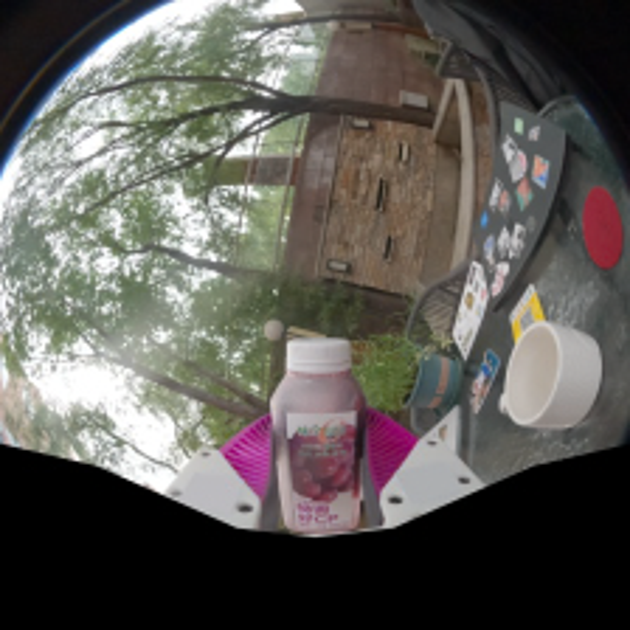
From where the picture was taken, the building at (x=367, y=184) is about 3.00 meters away.
From where the picture was taken, pixel (x=232, y=201) is about 3.55 meters away.
Pixel (x=291, y=111) has a depth from the camera of 2.81 meters.
Measured from the camera, pixel (x=448, y=142) is 2.36 meters away.
Taking depth into account, pixel (x=364, y=291) and the building at (x=367, y=184) are 1.50 meters apart.
From where the picture was taken, pixel (x=364, y=291) is about 3.22 meters away.
Relative to the camera, pixel (x=237, y=333) sits at a depth of 3.24 meters.
